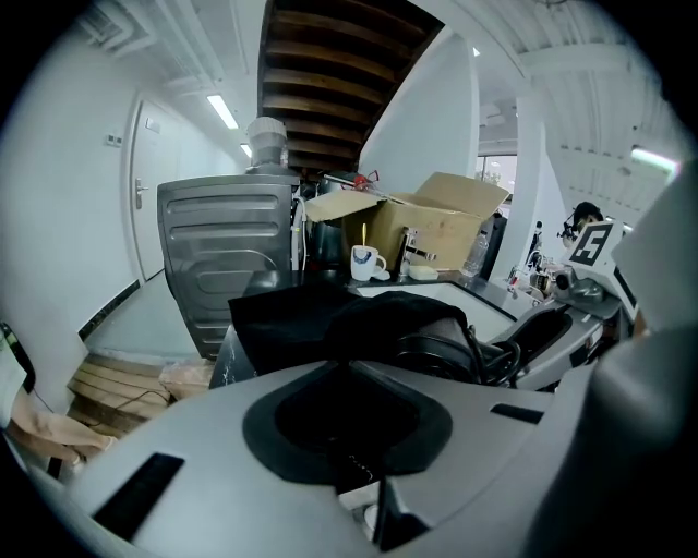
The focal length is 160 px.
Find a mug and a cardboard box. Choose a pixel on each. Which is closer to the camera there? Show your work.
Mug: pixel (364, 256), depth ≈ 45.5 cm
Cardboard box: pixel (449, 226), depth ≈ 60.0 cm
Compare the depths: 45.5 < 60.0
Answer: mug
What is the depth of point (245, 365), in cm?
18.0
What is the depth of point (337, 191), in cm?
80.4
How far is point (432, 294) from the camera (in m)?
0.584
